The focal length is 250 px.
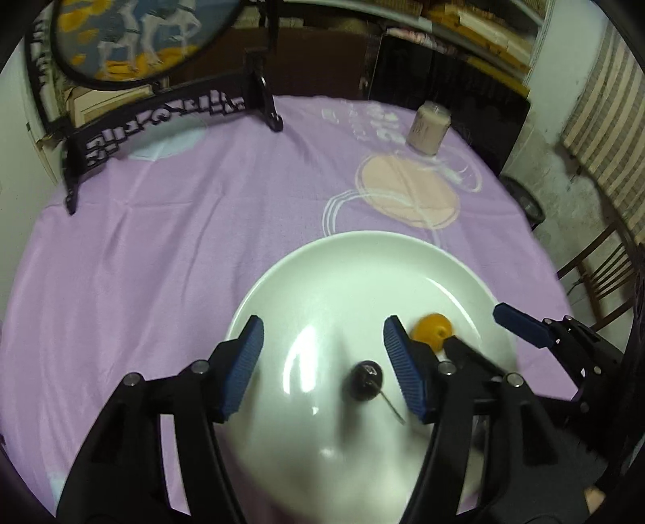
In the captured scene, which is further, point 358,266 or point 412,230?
point 412,230

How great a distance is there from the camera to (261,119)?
0.396 m

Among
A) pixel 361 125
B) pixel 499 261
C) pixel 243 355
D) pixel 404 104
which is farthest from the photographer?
pixel 404 104

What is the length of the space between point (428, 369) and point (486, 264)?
26.0 centimetres

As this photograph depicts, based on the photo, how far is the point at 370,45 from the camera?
73.2 centimetres

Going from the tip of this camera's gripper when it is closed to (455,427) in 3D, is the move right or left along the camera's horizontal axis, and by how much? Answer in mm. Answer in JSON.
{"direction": "right", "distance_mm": 36}

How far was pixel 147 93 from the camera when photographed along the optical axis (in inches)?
9.99

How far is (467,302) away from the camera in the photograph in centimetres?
21.4

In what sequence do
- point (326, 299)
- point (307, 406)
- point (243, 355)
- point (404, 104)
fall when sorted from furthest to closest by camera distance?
point (404, 104)
point (326, 299)
point (307, 406)
point (243, 355)

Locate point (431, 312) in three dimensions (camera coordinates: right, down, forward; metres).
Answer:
(0.103, 0.053, 0.216)

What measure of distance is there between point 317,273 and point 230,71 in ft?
1.203

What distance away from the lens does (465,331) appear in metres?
0.205

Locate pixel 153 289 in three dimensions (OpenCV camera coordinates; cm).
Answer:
(-15.4, 3.1, 18.8)

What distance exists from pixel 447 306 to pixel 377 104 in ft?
1.680

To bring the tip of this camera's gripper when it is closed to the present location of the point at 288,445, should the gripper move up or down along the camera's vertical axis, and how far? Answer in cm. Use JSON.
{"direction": "down", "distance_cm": 9.9}

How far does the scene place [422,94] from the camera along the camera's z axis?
1916 millimetres

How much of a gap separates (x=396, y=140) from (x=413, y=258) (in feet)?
0.961

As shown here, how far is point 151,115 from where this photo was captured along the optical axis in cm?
27.3

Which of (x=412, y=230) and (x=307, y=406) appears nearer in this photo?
(x=307, y=406)

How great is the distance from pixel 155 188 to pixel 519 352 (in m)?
0.498

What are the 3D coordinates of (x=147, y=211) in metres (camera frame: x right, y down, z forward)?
(-0.212, -0.054, 0.242)

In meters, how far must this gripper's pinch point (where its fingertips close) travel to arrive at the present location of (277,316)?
0.065

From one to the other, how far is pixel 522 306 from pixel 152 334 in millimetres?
409

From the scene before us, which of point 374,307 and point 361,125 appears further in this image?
point 361,125

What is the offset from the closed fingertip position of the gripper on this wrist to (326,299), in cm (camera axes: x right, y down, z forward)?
(0.4, 0.2, 7.6)

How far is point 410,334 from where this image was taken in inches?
7.96

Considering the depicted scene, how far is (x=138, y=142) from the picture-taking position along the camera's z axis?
0.300 meters
